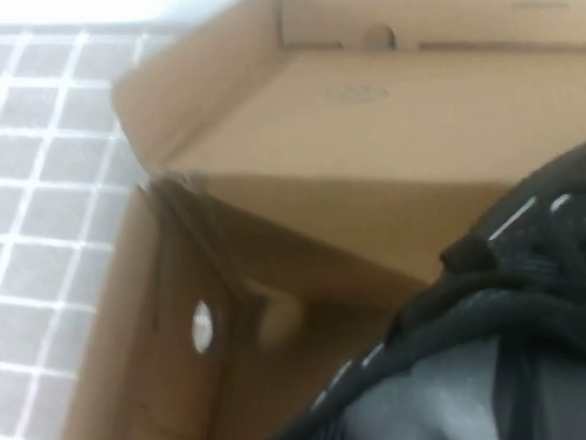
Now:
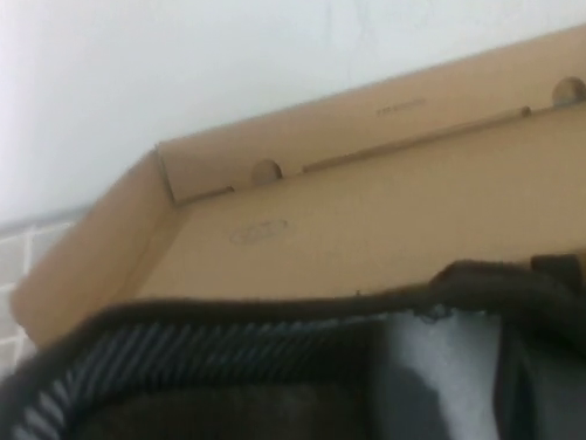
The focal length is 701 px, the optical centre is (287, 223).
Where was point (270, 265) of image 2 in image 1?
[355, 128]
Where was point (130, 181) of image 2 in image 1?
[246, 11]
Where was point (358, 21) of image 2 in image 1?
out of view
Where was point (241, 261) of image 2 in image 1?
[329, 117]
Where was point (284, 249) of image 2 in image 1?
[373, 117]
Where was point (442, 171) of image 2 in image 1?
[558, 83]
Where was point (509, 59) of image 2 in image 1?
out of view
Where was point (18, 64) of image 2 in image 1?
out of view
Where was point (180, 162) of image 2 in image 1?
[299, 4]
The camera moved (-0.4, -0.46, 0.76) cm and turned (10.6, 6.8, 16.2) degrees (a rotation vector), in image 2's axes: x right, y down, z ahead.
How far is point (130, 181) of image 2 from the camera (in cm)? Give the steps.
In image 1: (246, 11)
Lens distortion: small
Without the rotation = (246, 11) rotated by (-10.6, -6.8, -16.2) degrees = (126, 173)
Disparity in y = 173 - 181 = -8 px, too small to triangulate
Depth by eye ≈ 38.7 cm
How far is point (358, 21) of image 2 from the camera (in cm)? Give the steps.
In image 1: out of view, so can't triangulate
Depth by eye ≈ 38.6 cm
